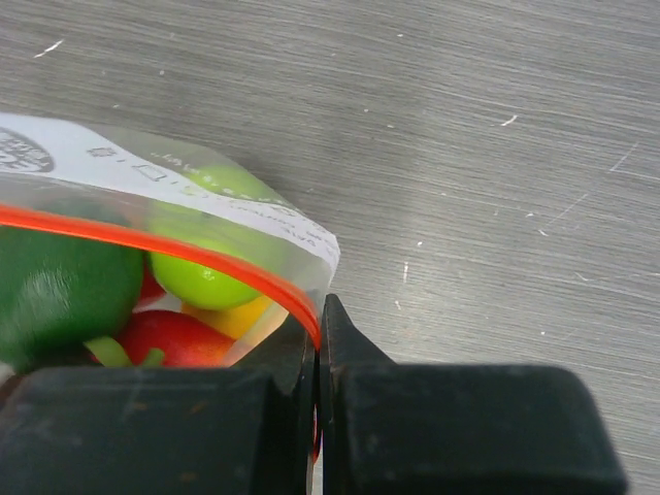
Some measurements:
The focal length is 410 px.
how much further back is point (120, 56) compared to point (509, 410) 10.3 inches
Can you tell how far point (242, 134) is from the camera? 11.8 inches
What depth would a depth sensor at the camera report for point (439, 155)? 11.9 inches
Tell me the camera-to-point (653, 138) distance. 11.8 inches
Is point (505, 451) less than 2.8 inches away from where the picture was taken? yes
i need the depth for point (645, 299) 12.6 inches
